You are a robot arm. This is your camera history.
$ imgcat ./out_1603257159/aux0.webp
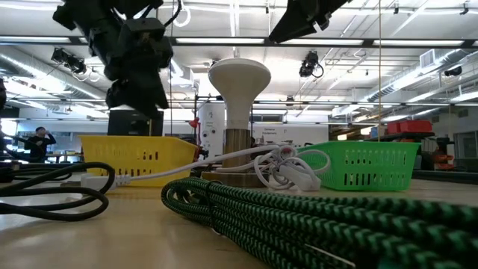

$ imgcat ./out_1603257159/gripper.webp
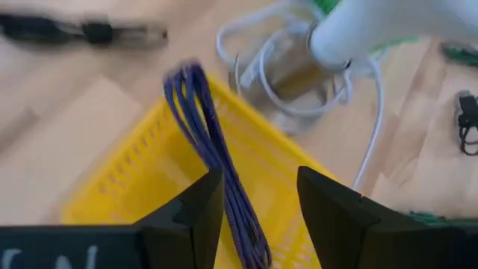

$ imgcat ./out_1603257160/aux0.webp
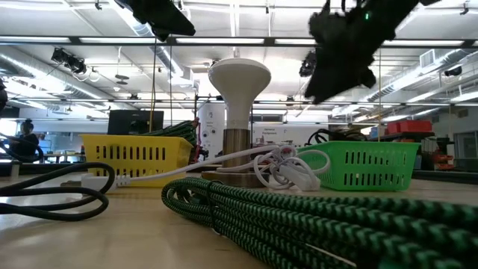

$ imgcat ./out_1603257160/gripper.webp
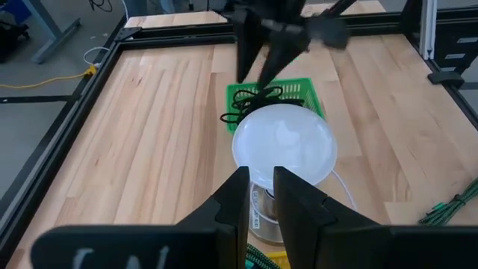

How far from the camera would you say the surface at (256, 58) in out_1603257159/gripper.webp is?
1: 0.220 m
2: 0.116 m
1
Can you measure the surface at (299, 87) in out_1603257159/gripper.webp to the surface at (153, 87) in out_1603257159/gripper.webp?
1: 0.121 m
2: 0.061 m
1
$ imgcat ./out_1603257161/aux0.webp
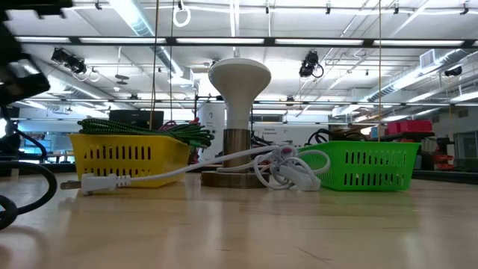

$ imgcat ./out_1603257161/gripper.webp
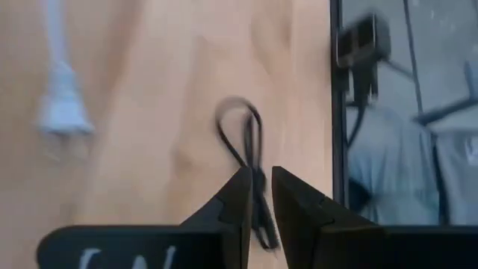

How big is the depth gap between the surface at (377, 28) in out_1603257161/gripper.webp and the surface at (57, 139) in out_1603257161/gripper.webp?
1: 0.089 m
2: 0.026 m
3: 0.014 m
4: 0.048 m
1
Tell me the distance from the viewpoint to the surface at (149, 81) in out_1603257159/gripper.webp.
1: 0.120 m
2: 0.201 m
2
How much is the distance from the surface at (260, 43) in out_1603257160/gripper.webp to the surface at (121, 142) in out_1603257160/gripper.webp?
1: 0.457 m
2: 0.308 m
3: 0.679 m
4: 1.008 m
2
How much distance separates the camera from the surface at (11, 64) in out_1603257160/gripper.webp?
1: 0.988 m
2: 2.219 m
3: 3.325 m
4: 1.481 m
2
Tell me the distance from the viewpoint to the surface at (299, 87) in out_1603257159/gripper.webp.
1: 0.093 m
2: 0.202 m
2
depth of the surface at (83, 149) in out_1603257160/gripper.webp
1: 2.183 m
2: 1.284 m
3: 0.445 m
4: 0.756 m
3
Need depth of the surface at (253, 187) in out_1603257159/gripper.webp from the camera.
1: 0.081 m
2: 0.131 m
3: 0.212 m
3
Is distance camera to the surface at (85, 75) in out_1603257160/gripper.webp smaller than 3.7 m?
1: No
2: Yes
2
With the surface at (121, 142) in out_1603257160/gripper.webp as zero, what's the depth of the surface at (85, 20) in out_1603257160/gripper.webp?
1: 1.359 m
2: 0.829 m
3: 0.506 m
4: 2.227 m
4
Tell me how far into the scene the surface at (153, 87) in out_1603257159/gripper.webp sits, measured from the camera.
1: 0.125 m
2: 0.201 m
2
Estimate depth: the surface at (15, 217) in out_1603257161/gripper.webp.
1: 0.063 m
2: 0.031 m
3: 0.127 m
3
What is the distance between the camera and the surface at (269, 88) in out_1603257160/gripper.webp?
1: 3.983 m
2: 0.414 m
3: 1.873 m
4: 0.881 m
2
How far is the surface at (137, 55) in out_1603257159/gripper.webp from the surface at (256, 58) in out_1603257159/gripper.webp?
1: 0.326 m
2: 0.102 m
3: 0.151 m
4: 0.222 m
2
